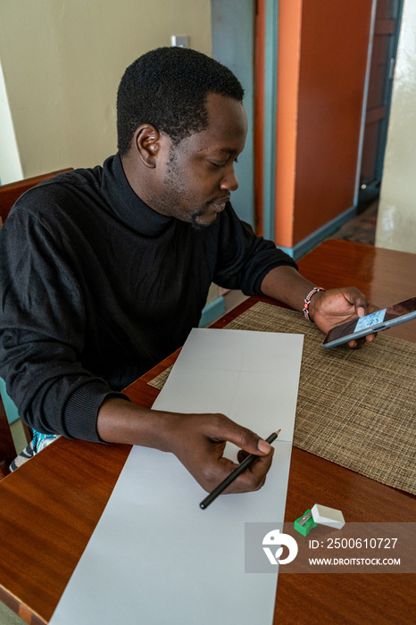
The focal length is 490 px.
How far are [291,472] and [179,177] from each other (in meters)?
0.52

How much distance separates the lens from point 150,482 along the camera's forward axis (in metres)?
0.64

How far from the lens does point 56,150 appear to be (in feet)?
4.86

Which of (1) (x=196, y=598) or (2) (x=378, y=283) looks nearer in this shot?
(1) (x=196, y=598)

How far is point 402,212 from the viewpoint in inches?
78.7

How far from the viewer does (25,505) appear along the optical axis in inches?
23.9

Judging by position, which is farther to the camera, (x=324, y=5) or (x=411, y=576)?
(x=324, y=5)

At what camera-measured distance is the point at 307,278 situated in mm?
1191

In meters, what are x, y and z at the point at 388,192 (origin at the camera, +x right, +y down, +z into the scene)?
(0.73, -0.49, 2.00)

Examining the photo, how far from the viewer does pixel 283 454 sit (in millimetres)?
674

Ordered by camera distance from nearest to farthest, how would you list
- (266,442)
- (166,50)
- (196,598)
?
(196,598) < (266,442) < (166,50)

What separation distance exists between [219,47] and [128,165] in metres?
1.93

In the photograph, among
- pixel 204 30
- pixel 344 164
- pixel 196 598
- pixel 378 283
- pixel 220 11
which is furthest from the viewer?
pixel 344 164

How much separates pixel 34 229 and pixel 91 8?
1.01 meters

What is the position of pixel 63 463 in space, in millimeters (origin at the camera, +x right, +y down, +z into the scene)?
(-197, 206, 672)

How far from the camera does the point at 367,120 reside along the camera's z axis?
3783 mm

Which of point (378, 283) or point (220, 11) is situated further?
point (220, 11)

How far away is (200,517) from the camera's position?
0.58m

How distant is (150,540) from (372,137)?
410 centimetres

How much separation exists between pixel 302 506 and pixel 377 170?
13.8 ft

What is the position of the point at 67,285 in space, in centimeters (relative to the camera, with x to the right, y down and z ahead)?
(-23, -4, 81)

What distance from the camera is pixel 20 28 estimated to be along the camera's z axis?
127 centimetres

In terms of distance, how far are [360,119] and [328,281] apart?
9.73ft
